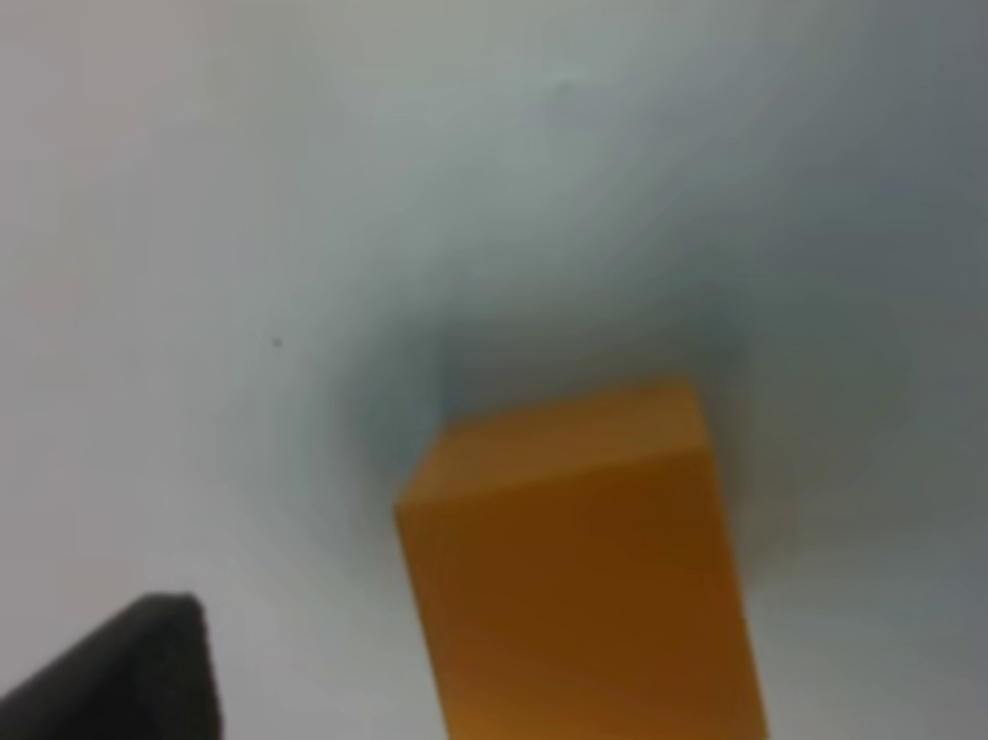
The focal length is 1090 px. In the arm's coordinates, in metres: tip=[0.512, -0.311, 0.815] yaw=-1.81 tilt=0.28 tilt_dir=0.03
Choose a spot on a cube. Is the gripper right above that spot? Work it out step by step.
Cube: at (583, 585)
Going straight down, the gripper lands at: (601, 610)
Error right in the image ≈ -0.002 m
Error up in the image ≈ 0.003 m
Image right, in the arm's axes = (cos(yaw), sin(yaw)) = (cos(-1.81), sin(-1.81)) = (-0.237, -0.972)
Image up, in the arm's axes = (-sin(yaw), cos(yaw)) = (0.972, -0.237)
Move = error right × image right + error up × image up = -0.002 × (-0.237, -0.972) + 0.003 × (0.972, -0.237) = (0.003, 0.001) m
Goal = tip + move = (0.512, -0.311) + (0.003, 0.001) = (0.515, -0.310) m
Length of the move = √(0.003² + 0.001²) = 0.003 m
Lined up (within 0.02 m)? 0.003 < 0.02, so yes
